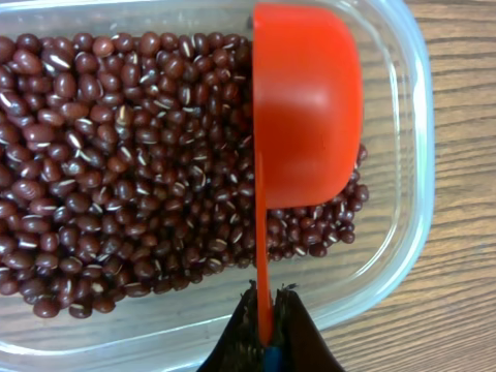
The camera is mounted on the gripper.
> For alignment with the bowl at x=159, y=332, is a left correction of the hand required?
yes
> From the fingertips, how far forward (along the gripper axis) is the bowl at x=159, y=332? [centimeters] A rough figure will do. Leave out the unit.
6
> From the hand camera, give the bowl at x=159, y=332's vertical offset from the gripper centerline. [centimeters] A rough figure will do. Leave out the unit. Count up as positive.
-7
